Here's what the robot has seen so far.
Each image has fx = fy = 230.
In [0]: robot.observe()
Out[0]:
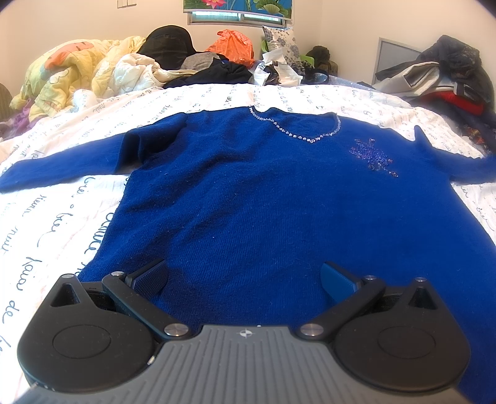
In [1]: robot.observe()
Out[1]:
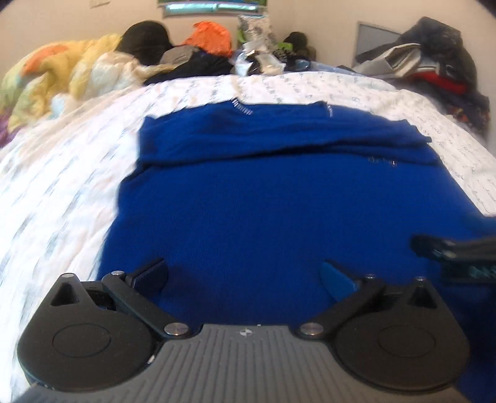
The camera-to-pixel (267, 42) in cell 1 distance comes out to 194 centimetres.
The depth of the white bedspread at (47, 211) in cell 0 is 18 centimetres.
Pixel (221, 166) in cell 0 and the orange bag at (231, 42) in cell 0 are 145 centimetres apart.
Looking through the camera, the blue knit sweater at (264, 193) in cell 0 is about 20 centimetres away.
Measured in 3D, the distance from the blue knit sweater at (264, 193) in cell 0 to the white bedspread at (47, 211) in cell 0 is 23 centimetres.
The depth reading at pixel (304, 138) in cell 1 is 23 centimetres.
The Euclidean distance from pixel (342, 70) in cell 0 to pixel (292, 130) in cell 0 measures 265 centimetres.
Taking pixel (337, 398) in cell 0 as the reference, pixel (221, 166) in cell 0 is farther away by 19 centimetres.
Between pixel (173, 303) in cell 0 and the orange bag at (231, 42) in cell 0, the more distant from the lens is the orange bag at (231, 42) in cell 0.
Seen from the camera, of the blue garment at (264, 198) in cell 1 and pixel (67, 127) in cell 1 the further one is pixel (67, 127) in cell 1.
